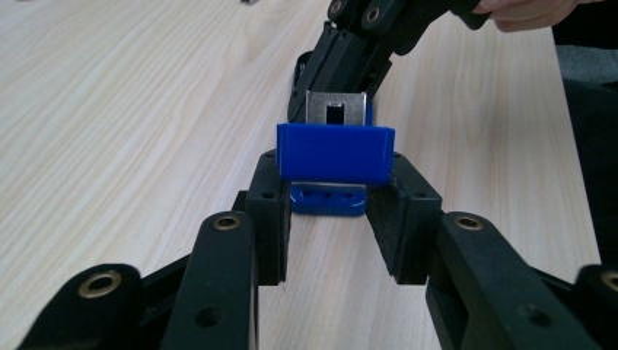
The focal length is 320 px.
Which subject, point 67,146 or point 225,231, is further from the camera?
point 67,146

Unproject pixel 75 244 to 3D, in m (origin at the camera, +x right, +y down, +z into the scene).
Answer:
(-0.129, 0.038, 0.173)

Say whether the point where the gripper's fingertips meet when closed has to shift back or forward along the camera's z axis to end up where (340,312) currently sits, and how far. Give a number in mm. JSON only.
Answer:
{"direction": "forward", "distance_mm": 40}

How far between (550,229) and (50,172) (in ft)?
0.990

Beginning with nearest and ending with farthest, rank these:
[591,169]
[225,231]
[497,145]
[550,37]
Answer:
[225,231] → [497,145] → [591,169] → [550,37]

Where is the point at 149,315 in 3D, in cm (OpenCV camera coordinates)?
(-3.1, 2.7, 6.1)

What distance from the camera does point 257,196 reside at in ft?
0.255

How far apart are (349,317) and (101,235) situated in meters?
0.141

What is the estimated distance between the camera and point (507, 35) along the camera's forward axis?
0.279 m

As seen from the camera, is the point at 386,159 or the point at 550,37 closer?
the point at 386,159

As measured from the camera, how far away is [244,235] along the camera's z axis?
6.8 cm

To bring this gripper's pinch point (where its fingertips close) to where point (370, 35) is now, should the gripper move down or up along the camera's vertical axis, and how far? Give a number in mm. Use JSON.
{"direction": "up", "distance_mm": 55}

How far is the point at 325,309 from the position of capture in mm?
152

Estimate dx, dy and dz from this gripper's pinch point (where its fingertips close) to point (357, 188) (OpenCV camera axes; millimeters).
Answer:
(17, 6, 66)

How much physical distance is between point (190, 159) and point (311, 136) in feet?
0.483

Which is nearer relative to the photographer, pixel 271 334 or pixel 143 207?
pixel 271 334

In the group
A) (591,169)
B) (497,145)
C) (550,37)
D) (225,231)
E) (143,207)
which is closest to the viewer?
(225,231)

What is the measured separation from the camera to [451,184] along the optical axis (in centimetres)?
19.1

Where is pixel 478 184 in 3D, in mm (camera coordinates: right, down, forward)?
(103, 6, 191)

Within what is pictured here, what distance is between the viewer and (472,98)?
23.3 cm

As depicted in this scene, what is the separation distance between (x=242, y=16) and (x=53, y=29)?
17.6 cm

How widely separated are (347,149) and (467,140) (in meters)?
0.164

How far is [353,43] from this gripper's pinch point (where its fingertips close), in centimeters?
5.4

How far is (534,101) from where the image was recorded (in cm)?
23.2

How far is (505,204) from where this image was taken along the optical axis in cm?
18.3

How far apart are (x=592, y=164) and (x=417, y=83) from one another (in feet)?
0.460

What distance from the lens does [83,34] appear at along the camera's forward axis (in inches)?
11.33
